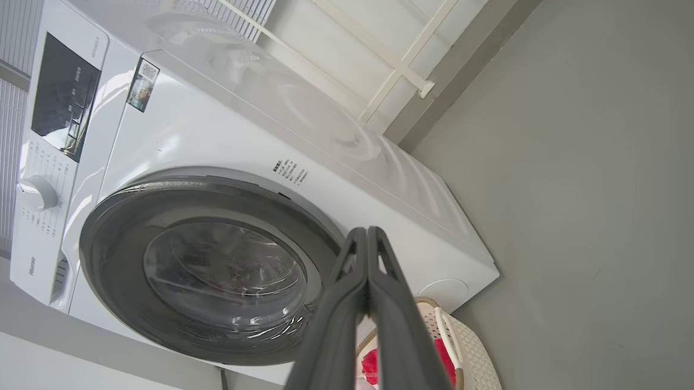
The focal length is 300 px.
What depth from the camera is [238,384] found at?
5.467ft

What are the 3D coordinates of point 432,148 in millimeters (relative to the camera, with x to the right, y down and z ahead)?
(337, -187, 1171)

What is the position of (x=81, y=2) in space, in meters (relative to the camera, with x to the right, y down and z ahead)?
(-0.328, -0.239, 0.366)

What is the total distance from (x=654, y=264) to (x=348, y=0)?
134.4 centimetres

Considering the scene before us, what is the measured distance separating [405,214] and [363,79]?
1072mm

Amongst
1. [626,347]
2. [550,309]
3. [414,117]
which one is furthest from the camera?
[414,117]

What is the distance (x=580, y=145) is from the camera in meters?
0.597

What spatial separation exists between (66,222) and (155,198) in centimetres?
20.6

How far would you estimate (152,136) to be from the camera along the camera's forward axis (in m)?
0.416

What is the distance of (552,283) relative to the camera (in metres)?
0.498

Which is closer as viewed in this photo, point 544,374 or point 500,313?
point 544,374

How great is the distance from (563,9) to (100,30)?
3.806 ft

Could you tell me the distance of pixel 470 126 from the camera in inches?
39.67

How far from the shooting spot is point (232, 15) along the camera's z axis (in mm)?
1255

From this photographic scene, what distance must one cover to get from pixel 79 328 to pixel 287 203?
195.0cm

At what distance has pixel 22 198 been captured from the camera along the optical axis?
448 mm

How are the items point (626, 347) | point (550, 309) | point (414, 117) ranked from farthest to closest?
point (414, 117), point (550, 309), point (626, 347)

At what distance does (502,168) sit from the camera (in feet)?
2.524

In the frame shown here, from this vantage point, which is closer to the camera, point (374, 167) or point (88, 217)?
point (88, 217)

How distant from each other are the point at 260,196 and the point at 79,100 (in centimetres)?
26.2

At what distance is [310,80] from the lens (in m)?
1.396

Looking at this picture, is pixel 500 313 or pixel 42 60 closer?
pixel 42 60

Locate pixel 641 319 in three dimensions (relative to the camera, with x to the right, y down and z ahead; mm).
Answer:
(403, 171, 366)
